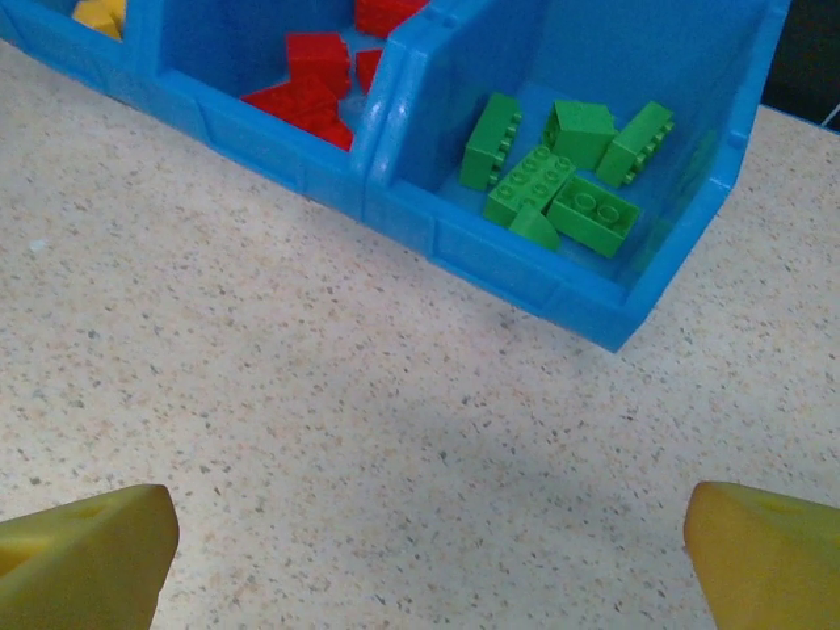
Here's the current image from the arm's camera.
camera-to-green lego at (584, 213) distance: 31.3 centimeters
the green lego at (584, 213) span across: 4.9 centimeters
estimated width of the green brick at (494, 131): 2.7 centimeters
